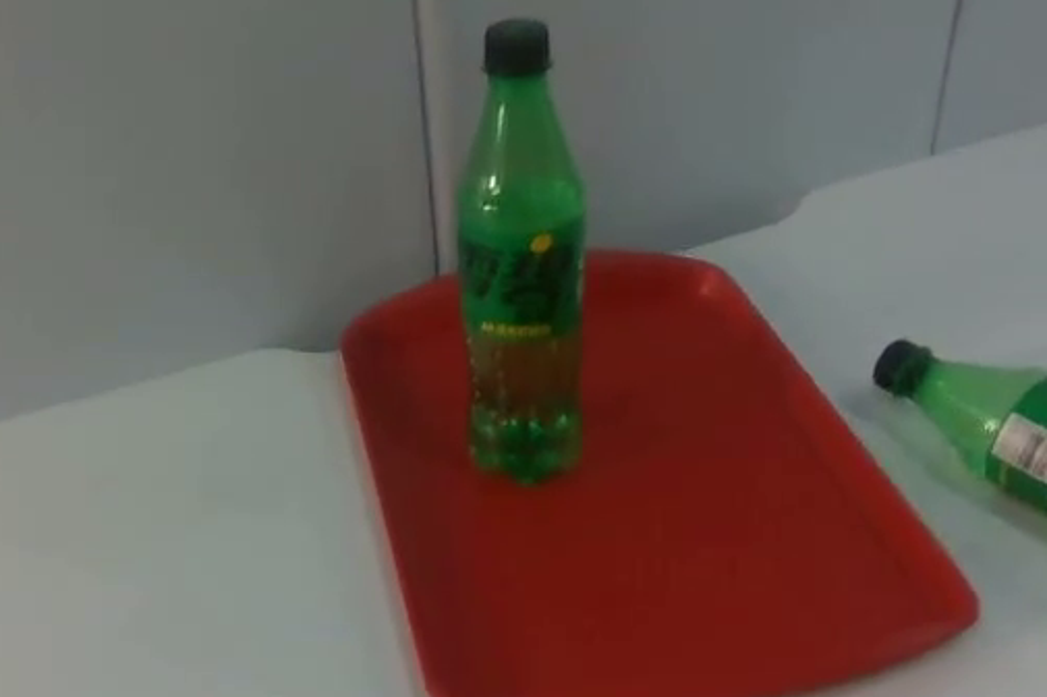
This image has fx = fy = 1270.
The standing bottle is approximately 0.060 m in width.
The tray lies at roughly 0.628 m from the camera.
The camera is separated from the standing bottle by 0.602 m.
distance from the standing bottle at pixel (525, 274) to the tray at pixel (716, 563) is roughly 0.171 m
